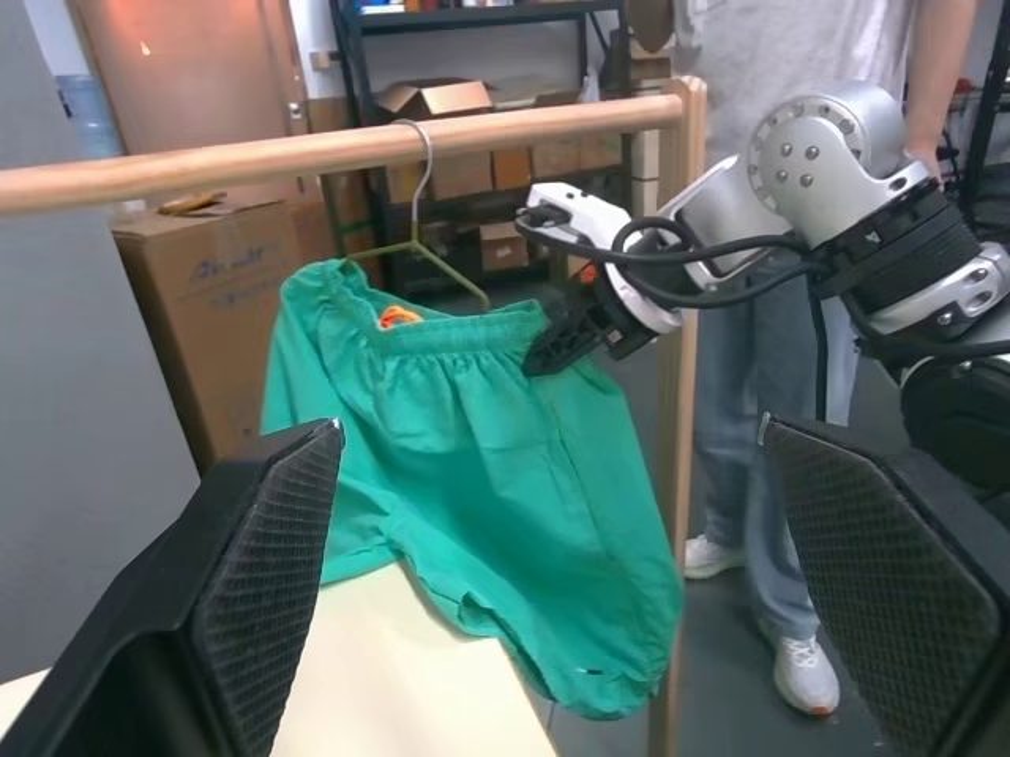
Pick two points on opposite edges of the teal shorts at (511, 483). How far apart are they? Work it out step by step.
Physical span ≈ 33.4 cm
Edges: (269, 358), (674, 568)
Apparent span = √((674 − 269)² + (568 − 358)²) = 456 px
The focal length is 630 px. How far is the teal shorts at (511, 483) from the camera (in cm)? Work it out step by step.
Distance = focal length × physical span / apparent span = 630 × 33.4 / 456 = 46.1 cm
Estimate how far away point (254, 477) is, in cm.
7.5
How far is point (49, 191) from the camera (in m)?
0.352
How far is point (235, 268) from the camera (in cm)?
106.3
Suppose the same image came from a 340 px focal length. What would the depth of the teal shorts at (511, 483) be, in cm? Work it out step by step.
Distance = focal length × physical span / apparent span = 340 × 33.4 / 456 = 24.9 cm
